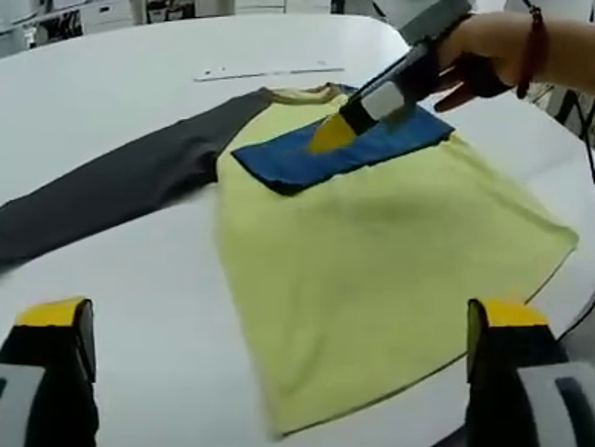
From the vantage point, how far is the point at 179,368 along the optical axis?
0.185 metres

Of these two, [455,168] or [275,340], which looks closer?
[275,340]

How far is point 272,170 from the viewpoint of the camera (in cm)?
32.4

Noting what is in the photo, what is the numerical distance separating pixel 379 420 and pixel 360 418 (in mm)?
12

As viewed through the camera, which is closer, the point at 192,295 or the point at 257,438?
the point at 257,438

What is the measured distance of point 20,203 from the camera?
0.825ft

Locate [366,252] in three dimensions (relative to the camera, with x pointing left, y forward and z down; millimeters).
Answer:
(-58, 266, 25)

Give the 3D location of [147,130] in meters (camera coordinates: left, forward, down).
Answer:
(0.196, 0.374, -0.116)

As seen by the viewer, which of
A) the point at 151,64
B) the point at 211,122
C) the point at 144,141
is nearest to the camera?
the point at 144,141

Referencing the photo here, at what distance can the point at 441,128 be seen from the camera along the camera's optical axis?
41.9cm

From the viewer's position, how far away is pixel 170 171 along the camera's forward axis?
1.029 feet

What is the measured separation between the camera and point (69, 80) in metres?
0.493

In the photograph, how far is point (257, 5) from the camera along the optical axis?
1972mm

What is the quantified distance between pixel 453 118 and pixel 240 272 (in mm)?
430

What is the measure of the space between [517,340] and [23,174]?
0.461 metres

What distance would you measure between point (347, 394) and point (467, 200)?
0.245 m

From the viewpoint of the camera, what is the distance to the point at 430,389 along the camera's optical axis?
184mm

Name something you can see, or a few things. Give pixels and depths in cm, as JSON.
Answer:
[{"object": "yellow shirt", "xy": [377, 235], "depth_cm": 28.0}]
